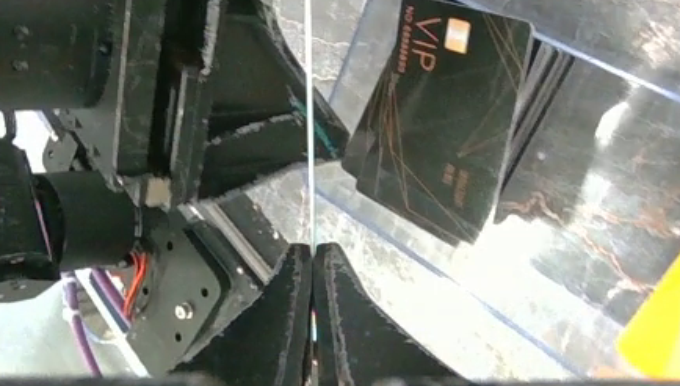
Q: Distance of the spot at (x=373, y=71) relative to the spot at (x=82, y=236) (metres)? Leave out the unit.
A: 0.197
Q: does the spot at (x=82, y=236) sit further than 0.3 m away from the lens
Answer yes or no.
A: yes
Q: Estimate the distance from the camera to the spot at (x=373, y=71). Use metres. Leave out the unit.
A: 0.333
